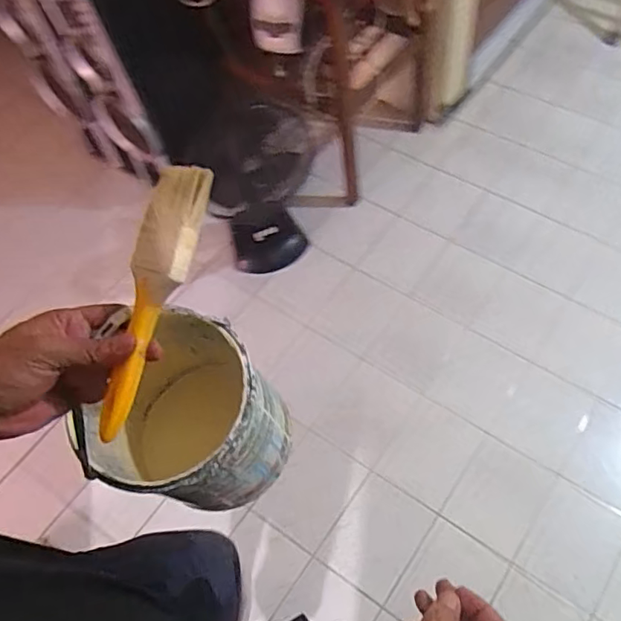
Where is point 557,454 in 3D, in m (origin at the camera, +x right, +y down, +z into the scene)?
(0.640, 0.374, 1.304)

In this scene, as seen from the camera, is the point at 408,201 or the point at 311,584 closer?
the point at 311,584

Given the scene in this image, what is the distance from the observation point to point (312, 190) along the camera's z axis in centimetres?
181.1

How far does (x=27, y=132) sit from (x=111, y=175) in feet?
1.05

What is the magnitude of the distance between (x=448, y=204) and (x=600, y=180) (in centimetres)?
51.8

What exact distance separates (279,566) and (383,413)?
46.4 cm

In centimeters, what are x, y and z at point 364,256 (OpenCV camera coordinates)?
(17.3, -16.4, 168.5)

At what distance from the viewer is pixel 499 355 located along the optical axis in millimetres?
1453

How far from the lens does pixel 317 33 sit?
1.51m

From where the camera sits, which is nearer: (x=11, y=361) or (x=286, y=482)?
(x=11, y=361)

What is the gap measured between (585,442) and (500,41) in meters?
1.68

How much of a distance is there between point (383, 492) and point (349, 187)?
39.29 inches

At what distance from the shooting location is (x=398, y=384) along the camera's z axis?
4.847 ft

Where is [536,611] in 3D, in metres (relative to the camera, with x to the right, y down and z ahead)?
(0.506, 0.675, 1.107)

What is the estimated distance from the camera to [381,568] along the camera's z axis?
1.21 metres

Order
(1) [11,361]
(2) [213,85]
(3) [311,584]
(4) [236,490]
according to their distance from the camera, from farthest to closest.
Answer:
1. (2) [213,85]
2. (3) [311,584]
3. (4) [236,490]
4. (1) [11,361]

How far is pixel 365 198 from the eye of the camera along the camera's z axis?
1796 millimetres

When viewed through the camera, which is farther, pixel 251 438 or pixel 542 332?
pixel 542 332

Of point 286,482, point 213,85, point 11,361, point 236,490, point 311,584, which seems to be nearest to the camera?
point 11,361

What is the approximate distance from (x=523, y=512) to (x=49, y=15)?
1.63m

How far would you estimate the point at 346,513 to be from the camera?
1.29 metres

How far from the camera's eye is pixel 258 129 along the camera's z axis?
138.1cm

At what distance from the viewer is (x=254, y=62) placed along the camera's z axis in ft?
5.38
